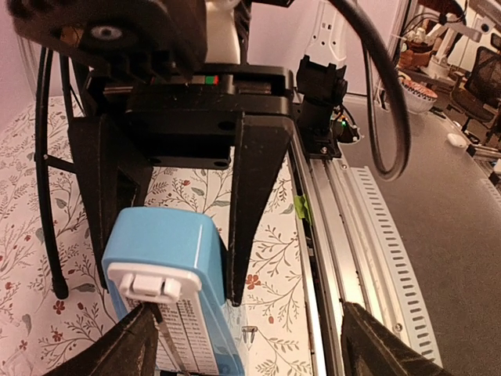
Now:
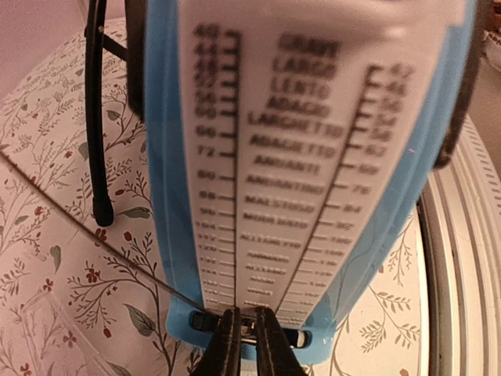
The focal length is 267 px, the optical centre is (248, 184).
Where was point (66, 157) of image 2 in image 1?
[26, 240]
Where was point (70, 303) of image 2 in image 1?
[42, 358]
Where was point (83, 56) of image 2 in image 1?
[32, 138]
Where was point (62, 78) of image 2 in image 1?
[15, 161]
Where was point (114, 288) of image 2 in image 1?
[74, 345]
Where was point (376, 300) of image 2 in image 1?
[268, 344]
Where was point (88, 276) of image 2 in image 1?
[53, 336]
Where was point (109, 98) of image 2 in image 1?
[56, 186]
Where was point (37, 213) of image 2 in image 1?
[7, 287]
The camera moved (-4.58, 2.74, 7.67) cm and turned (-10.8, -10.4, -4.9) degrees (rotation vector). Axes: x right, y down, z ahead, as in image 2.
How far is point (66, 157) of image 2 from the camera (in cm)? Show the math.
In image 1: (26, 240)
Lens distortion: too large to triangulate
Estimated depth ~ 26.3 cm
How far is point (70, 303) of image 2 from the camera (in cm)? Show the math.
In image 1: (42, 358)
Lens distortion: too large to triangulate
Estimated depth ~ 17.1 cm
